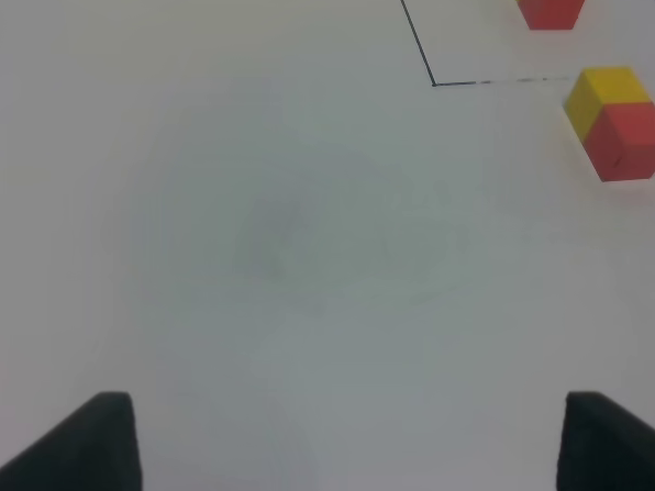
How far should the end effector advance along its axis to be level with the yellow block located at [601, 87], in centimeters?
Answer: 39.5 cm from the fingertips.
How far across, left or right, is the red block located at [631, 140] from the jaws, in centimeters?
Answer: Just about 19.9 cm right.
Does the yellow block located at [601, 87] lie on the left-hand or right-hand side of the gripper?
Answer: Looks like right.
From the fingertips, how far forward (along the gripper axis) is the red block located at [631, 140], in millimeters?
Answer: Close to 350 mm.
